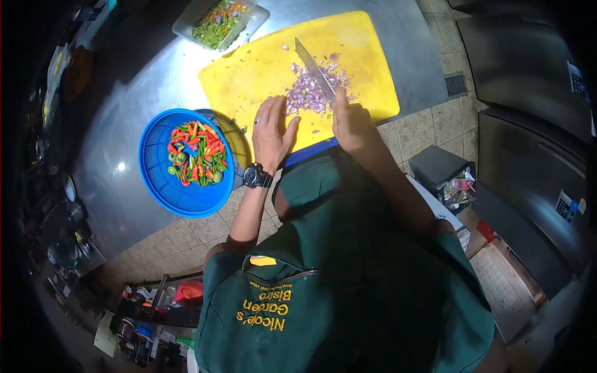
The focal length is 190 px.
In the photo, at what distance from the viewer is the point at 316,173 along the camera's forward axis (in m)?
0.434

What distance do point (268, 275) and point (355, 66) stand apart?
0.466 metres

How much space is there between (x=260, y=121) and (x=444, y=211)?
1.140 meters

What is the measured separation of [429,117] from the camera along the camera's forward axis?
1.258 meters

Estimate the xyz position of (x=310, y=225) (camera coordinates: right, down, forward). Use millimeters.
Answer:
(2, 58, 281)

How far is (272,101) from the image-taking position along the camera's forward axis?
38.1cm

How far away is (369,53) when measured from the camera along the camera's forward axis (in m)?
0.367

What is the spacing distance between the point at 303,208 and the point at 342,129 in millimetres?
186

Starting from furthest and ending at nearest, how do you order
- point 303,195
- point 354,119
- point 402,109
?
point 402,109 → point 303,195 → point 354,119

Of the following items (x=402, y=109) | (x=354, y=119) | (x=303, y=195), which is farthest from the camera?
(x=402, y=109)

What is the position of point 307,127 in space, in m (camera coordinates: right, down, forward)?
(-0.005, -0.142, 0.445)

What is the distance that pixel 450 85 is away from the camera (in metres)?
1.142

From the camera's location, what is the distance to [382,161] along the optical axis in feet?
0.951

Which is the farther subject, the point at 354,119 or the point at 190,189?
the point at 190,189

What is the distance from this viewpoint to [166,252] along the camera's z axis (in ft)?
5.285

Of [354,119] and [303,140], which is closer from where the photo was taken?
[354,119]

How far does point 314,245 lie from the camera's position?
244 millimetres

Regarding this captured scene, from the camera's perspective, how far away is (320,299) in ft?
0.594

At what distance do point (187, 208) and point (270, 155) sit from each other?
274mm

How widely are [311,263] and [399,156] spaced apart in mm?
1416

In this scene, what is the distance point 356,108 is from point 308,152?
0.650 ft

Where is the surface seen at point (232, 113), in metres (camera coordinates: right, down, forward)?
(-0.183, -0.174, 0.407)
